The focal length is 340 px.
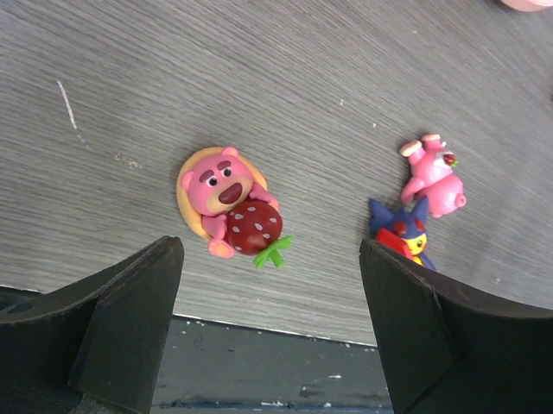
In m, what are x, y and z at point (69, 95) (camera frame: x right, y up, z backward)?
(-0.105, 0.058, -0.170)

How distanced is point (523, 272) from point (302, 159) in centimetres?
33.0

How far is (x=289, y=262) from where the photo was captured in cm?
24.8

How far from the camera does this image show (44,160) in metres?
0.171

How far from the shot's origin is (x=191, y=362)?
0.749ft

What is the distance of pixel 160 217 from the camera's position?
0.202m

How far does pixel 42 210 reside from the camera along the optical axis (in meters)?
0.175

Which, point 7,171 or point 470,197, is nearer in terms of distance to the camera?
point 7,171

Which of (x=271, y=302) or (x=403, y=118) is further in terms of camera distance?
(x=403, y=118)

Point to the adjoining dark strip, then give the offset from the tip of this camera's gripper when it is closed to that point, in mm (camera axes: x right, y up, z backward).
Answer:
[260, 366], offset (-9, -101, -105)

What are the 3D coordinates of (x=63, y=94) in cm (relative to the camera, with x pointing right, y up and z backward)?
(-10.8, 5.8, -16.9)

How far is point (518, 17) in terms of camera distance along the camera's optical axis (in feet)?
0.996

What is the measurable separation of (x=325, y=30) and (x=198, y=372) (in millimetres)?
247

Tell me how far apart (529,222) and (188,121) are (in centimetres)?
38.5

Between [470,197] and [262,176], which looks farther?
[470,197]

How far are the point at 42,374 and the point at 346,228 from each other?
0.741 ft

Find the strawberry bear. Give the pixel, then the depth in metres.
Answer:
(226, 211), 0.181 metres

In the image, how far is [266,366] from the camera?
0.842 feet

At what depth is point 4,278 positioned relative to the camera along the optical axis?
0.569ft
